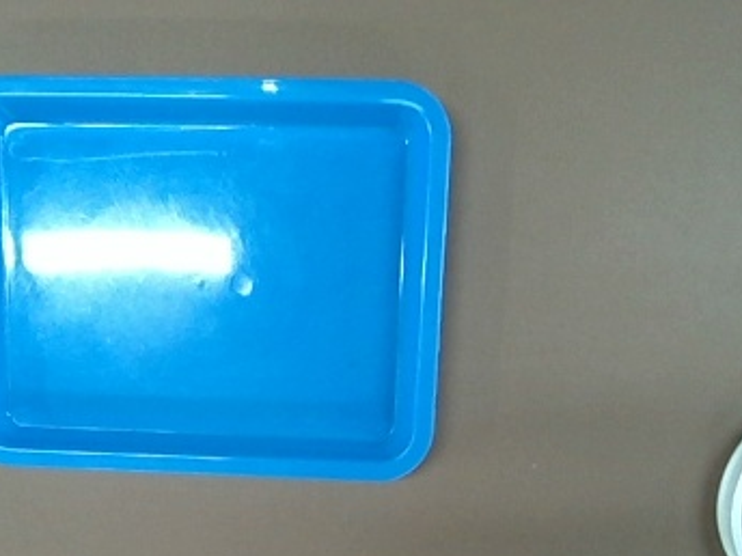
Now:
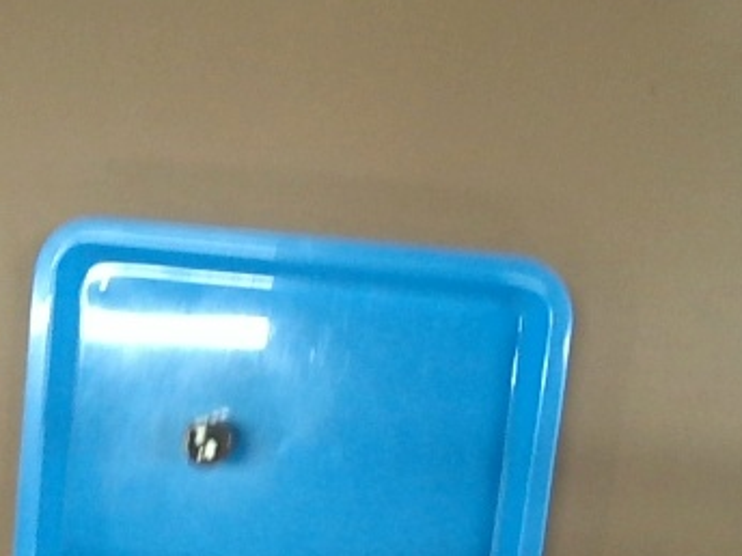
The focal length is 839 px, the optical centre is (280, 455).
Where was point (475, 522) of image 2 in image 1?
[381, 338]
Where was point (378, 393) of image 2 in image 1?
[282, 224]
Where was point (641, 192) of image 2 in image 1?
[513, 11]
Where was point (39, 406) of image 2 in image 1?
out of view
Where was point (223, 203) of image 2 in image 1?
[122, 55]
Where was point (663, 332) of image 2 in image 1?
[541, 145]
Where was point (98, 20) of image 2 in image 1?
out of view
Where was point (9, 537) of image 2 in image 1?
out of view
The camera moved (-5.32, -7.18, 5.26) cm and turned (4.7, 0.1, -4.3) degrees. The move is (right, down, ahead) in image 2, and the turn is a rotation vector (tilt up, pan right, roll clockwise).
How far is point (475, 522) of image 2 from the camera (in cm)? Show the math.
Match in image 1: (381, 338)
Lens distortion: small
Without the rotation = (381, 338) rotated by (-4.7, -0.1, 4.3) degrees = (385, 415)
Disparity in y = 415 - 522 = -107 px
Pixels from centre = 415 - 455 = -40 px
Depth = (focal length * move down - pixels from centre * move ahead) / disparity = (839 * (-7.18) - (-40) * 5.26) / (-107) = (-6024.02 - (-210.4)) / (-107) = -5813.62 / (-107) = 54.3 cm
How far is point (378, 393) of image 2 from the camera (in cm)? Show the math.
Match in image 1: (282, 224)
Lens distortion: small
Without the rotation = (282, 224) rotated by (-4.7, -0.1, 4.3) degrees = (295, 297)
Disparity in y = 297 - 393 = -96 px
Pixels from centre = 297 - 455 = -158 px
Depth = (focal length * move down - pixels from centre * move ahead) / disparity = (839 * (-7.18) - (-158) * 5.26) / (-96) = (-6024.02 - (-831.08)) / (-96) = -5192.94 / (-96) = 54.1 cm
